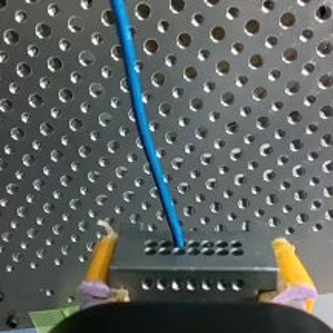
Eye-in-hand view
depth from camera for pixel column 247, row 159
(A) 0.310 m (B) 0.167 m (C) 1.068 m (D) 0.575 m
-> A
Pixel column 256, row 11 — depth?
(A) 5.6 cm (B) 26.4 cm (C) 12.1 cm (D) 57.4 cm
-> B
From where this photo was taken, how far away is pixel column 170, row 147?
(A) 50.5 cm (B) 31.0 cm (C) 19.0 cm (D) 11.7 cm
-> B
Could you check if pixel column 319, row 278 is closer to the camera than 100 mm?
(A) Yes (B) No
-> B
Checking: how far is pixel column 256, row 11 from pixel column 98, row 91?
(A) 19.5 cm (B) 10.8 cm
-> B
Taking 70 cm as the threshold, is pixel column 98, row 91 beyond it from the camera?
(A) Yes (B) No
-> B
